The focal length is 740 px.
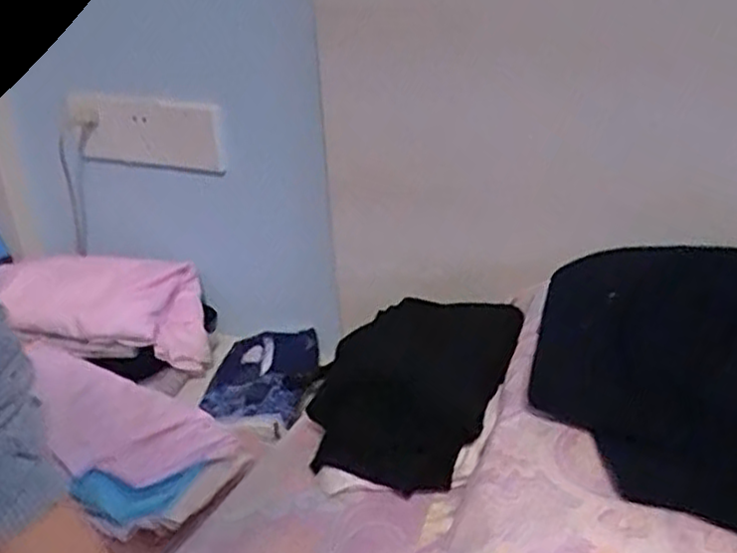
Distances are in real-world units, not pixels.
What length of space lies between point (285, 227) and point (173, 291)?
0.182 metres

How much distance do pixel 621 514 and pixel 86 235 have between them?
0.796m

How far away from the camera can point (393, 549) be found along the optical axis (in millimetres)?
566

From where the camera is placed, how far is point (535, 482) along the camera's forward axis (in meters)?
0.514

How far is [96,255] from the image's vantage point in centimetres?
101.6

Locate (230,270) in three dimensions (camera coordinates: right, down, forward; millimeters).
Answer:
(-179, -8, 960)

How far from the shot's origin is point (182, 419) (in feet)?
2.491

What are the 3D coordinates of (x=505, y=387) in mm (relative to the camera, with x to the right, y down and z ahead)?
(114, 92, 615)

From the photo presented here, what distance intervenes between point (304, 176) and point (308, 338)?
21.4cm

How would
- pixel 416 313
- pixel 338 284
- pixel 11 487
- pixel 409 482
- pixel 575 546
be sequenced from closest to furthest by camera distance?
1. pixel 11 487
2. pixel 575 546
3. pixel 409 482
4. pixel 416 313
5. pixel 338 284

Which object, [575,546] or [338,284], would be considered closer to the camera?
[575,546]

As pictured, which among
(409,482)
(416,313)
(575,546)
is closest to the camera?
(575,546)

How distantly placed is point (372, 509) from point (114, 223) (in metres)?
0.591

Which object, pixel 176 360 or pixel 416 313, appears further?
pixel 176 360

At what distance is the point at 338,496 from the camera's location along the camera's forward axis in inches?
23.96

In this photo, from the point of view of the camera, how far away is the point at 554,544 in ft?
1.561

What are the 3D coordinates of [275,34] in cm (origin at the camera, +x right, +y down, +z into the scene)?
(-9.9, -25.7, 78.8)

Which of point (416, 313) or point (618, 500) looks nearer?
point (618, 500)

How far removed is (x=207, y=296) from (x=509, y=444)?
1.800 ft

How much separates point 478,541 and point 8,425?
0.327 meters

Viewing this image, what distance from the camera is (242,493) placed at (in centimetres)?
63.9

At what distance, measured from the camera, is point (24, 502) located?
0.941 ft

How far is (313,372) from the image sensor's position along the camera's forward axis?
0.901 meters
